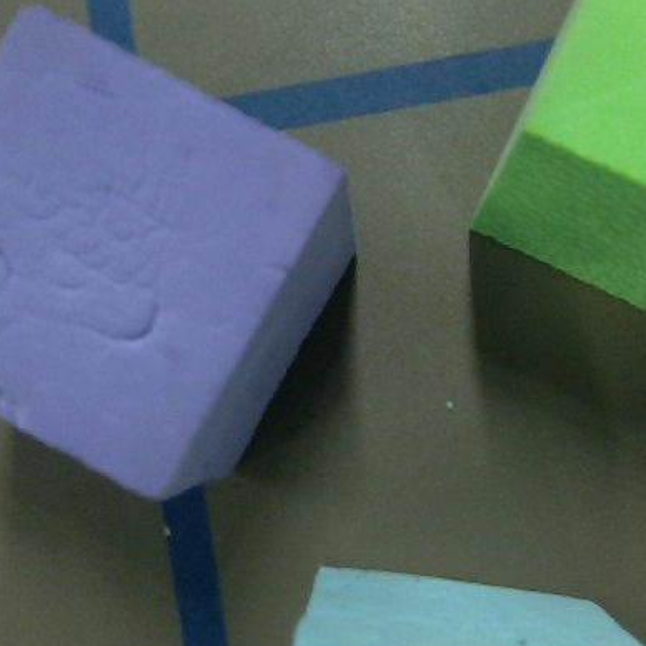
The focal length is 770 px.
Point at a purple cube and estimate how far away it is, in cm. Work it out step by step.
Location: (124, 253)
Edges: (20, 427), (204, 95)
Size in pixels = √((204 - 20)² + (427 - 95)²) = 380 px
Physical size ≈ 5.9 cm
Depth = focal length · physical size / size in pixels = 770 · 5.9 / 380 = 12.0 cm
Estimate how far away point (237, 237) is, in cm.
12.0
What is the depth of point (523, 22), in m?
0.181
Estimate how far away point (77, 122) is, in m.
0.122
